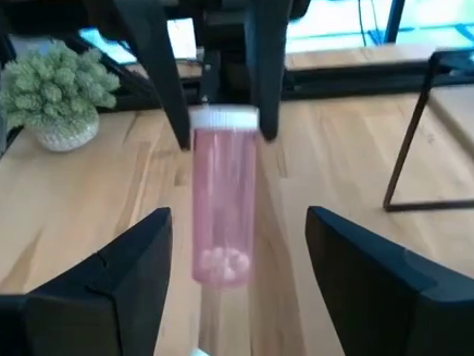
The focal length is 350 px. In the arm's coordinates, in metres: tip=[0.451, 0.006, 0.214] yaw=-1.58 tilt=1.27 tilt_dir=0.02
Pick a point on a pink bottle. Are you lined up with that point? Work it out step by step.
Pink bottle: pixel (224, 209)
Spot straight below the gripper: (246, 271)
Error right in the picture ≈ -0.006 m
Error up in the picture ≈ 0.017 m
Picture right, in the arm's axes = (cos(yaw), sin(yaw)) = (cos(-1.58), sin(-1.58)) = (-0.009, -1.000)
Picture up, in the arm's axes = (-sin(yaw), cos(yaw)) = (1.000, -0.009)
Move = error right * picture right + error up * picture up = -0.006 * (-0.009, -1.000) + 0.017 * (1.000, -0.009) = (0.017, 0.006) m
Goal = tip + move = (0.451, 0.006) + (0.017, 0.006) = (0.468, 0.012) m
Distance to move = sqrt(0.017^2 + 0.006^2) = 0.018 m
Lined up (within 0.02 m)? 0.018 < 0.02, so yes
